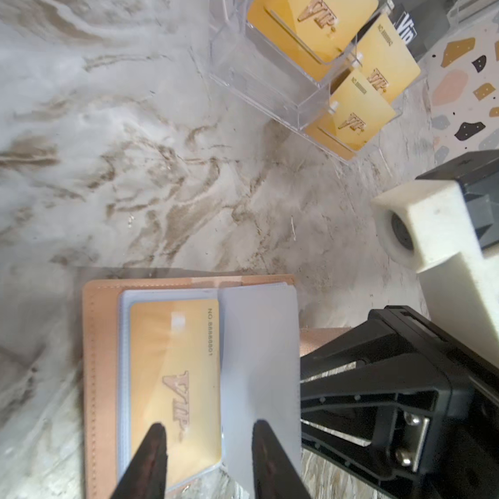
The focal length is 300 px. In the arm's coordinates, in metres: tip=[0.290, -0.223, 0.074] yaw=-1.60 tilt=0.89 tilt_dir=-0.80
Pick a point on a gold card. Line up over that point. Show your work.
Gold card: pixel (175, 329)
Where the gripper would land: (125, 404)
Offset right in the image ≈ 0.025 m
Offset up in the image ≈ 0.031 m
Image right, in the arm's axes = (cos(yaw), sin(yaw)) = (cos(-1.60), sin(-1.60)) = (-0.029, -1.000)
Image up, in the arm's axes = (-sin(yaw), cos(yaw)) = (1.000, -0.029)
Move = offset right × image right + offset up × image up = 0.025 × (-0.029, -1.000) + 0.031 × (1.000, -0.029) = (0.030, -0.026) m
Target = tip + move = (0.290, -0.223) + (0.030, -0.026) = (0.320, -0.249) m
Length of the move = √(0.030² + (-0.026)²) = 0.040 m
Lined up to begin with (within 0.02 m)? 0.040 ≥ 0.02, so no
